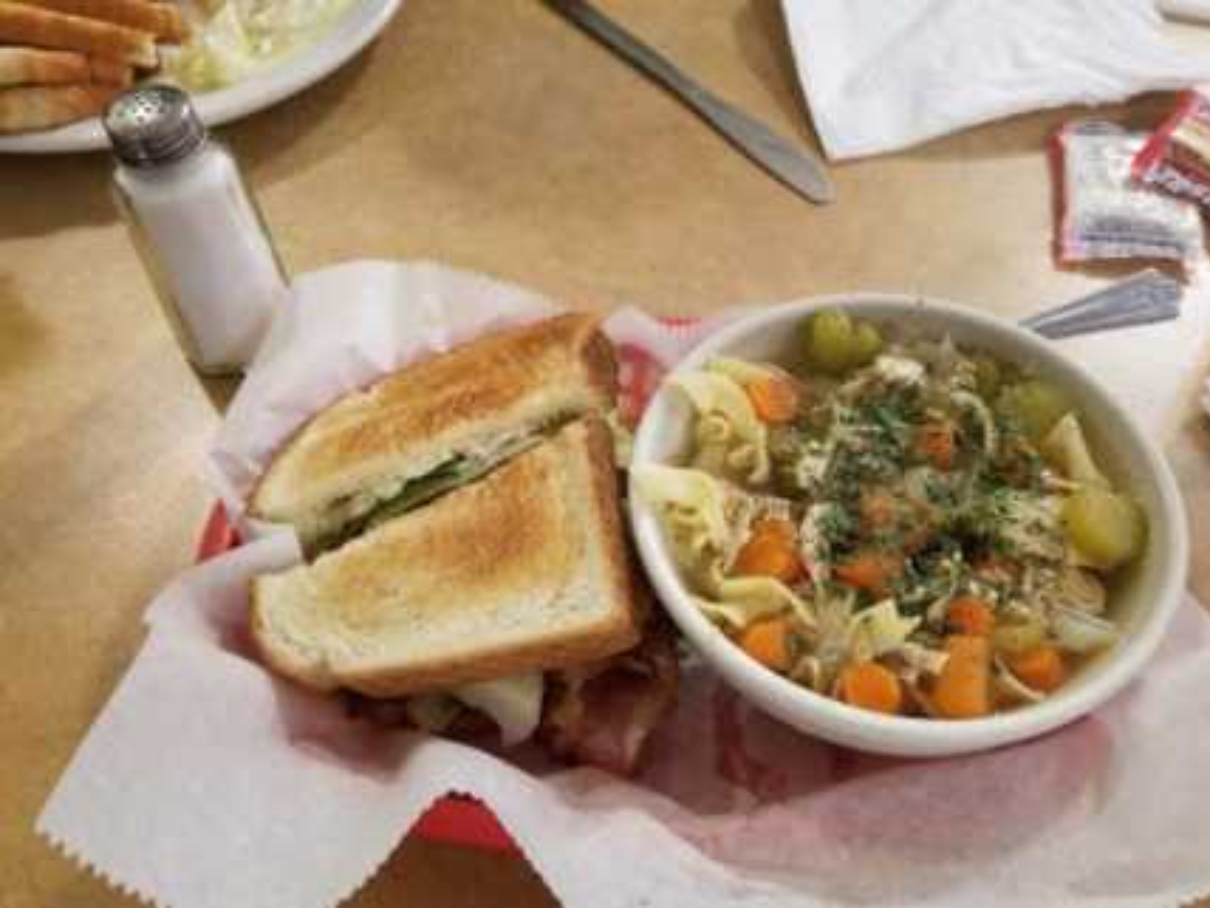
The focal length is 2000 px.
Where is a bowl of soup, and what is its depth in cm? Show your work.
Position in the image: (903, 521)
Edges: (637, 442), (1180, 601)
Size in pixels = √((1180 − 637)² + (601 − 442)²) = 566 px
Real size ≈ 15.1 cm
Distance from the camera = focal length × real size / size in pixels = 2000 × 15.1 / 566 = 53.4 cm
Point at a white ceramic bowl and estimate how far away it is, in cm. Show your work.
Position in the image: (1112, 454)
Edges: (637, 459), (1180, 589)
Size in pixels = √((1180 − 637)² + (589 − 459)²) = 558 px
Real size ≈ 14.7 cm
Distance from the camera = focal length × real size / size in pixels = 2000 × 14.7 / 558 = 52.7 cm
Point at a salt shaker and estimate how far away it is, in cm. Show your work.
Position in the image: (193, 227)
Edges: (139, 89), (247, 363)
Size in pixels = √((247 − 139)² + (363 − 89)²) = 295 px
Real size ≈ 9.0 cm
Distance from the camera = focal length × real size / size in pixels = 2000 × 9.0 / 295 = 61.0 cm
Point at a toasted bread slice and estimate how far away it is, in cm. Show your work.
Position in the image: (465, 584)
Edges: (264, 657), (620, 527)
Size in pixels = √((620 − 264)² + (657 − 527)²) = 379 px
Real size ≈ 10.1 cm
Distance from the camera = focal length × real size / size in pixels = 2000 × 10.1 / 379 = 53.3 cm
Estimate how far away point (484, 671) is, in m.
0.52
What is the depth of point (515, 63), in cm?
78.4
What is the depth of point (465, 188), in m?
0.72
